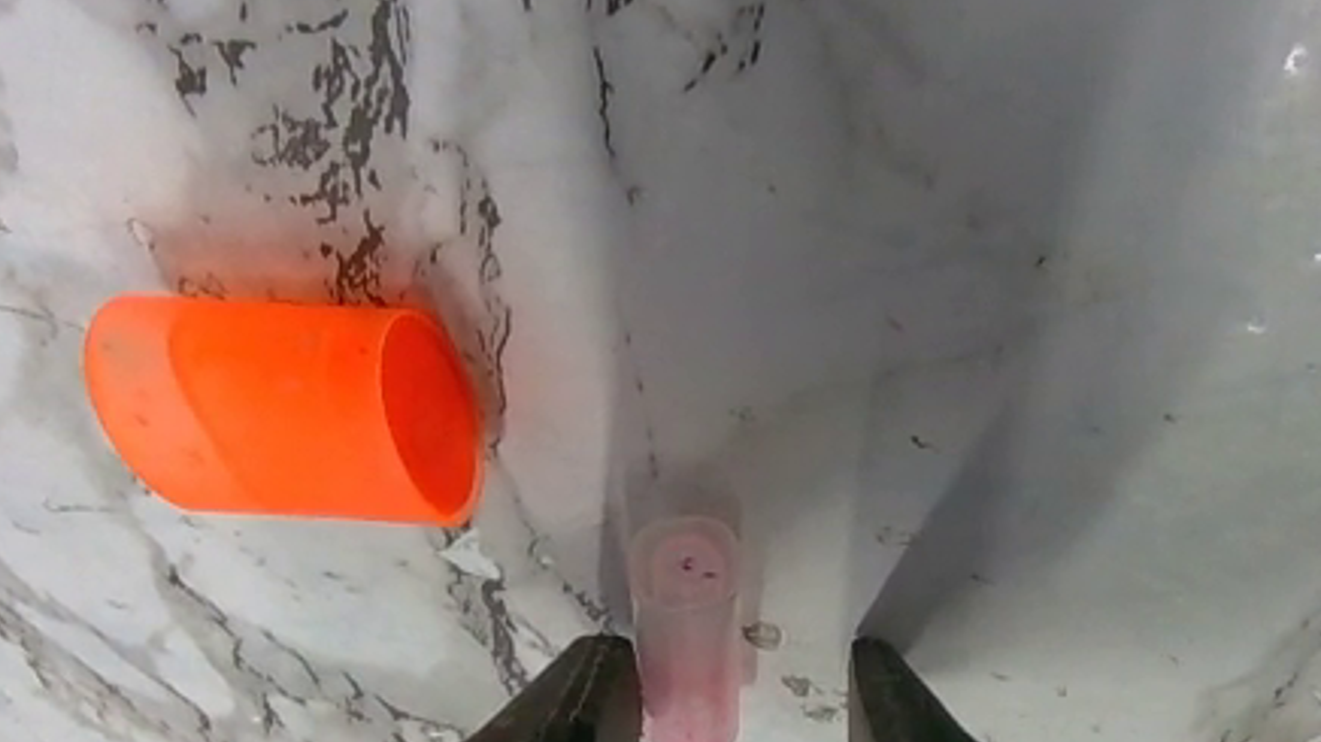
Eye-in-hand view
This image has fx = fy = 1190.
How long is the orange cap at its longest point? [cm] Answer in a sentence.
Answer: It's 3.6 cm long.
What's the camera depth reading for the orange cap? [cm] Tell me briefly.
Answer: Depth: 10.8 cm.
